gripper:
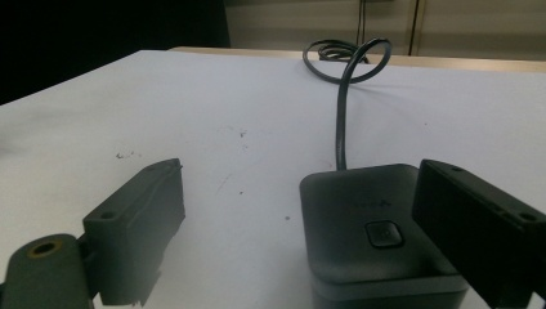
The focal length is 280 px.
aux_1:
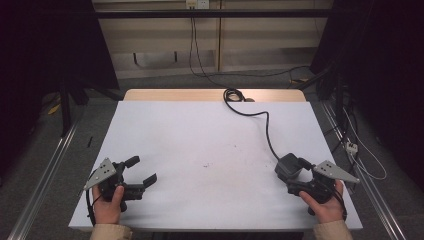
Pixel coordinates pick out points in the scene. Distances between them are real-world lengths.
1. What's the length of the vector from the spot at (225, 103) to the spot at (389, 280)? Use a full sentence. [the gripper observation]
The direct distance between the spot at (225, 103) and the spot at (389, 280) works out to 29.6 centimetres.
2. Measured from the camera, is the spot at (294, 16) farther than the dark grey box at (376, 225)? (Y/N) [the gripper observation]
Y
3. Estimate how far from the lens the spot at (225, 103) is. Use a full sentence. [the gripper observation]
Looking through the camera, the spot at (225, 103) is about 35.2 centimetres away.
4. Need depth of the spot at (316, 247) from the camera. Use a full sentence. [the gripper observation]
Measured from the camera, the spot at (316, 247) is 10.7 centimetres away.
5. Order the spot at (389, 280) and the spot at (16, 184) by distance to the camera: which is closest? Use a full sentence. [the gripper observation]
Of the spot at (389, 280) and the spot at (16, 184), the one in front from the camera's view is the spot at (389, 280).
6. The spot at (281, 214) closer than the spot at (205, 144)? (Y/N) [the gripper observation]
Y
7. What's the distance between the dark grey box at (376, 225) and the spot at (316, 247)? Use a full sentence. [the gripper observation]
The spot at (316, 247) lies at a distance from the dark grey box at (376, 225) of about 2.5 centimetres.
